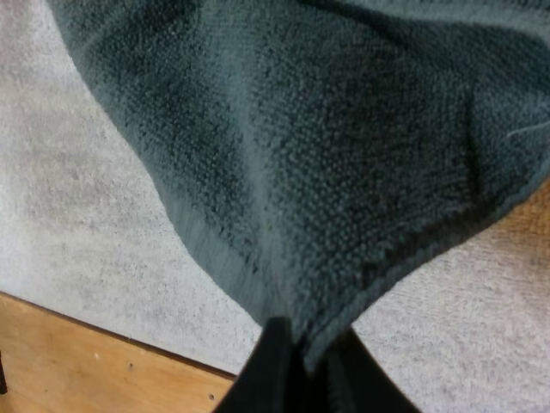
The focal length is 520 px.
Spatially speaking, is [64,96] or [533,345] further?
[64,96]

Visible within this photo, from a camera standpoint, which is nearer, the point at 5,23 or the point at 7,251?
the point at 5,23

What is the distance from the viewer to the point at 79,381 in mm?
386

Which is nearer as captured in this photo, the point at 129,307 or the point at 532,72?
the point at 532,72

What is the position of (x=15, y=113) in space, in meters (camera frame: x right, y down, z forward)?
(-0.173, -0.066, 0.344)

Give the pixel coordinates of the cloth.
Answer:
(302,147)

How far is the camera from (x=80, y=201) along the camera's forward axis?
0.331m

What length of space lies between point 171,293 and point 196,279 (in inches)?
0.98

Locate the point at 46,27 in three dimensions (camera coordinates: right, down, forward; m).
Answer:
(-0.135, -0.108, 0.304)

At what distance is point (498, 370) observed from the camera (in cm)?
20.7

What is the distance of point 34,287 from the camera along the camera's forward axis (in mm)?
389

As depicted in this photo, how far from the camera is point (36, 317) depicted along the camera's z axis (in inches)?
15.60

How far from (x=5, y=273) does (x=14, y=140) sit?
11.4cm

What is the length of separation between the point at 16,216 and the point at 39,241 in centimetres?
2.8

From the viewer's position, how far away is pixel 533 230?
186 mm

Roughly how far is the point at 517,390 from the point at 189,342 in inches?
7.02

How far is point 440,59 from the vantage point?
7.19 inches

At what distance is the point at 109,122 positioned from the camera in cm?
29.6
